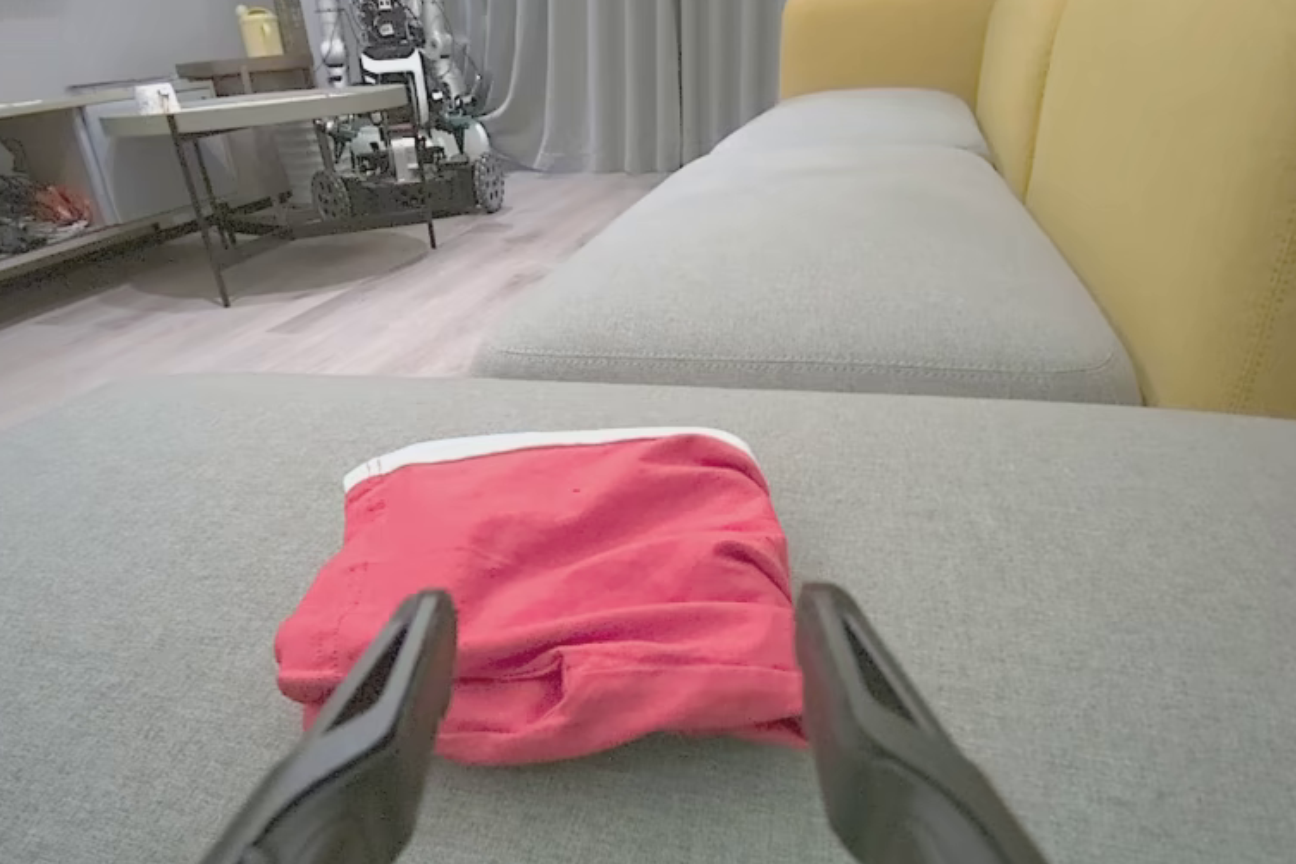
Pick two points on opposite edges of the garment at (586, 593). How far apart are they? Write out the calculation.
Actual span ≈ 15.5 cm
Edges: (293, 615), (789, 578)
Apparent span = sqrt((789 - 293)^2 + (615 - 578)^2) = 497 px
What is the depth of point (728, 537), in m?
0.267
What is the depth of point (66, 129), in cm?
230.3
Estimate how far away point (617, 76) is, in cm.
367.2
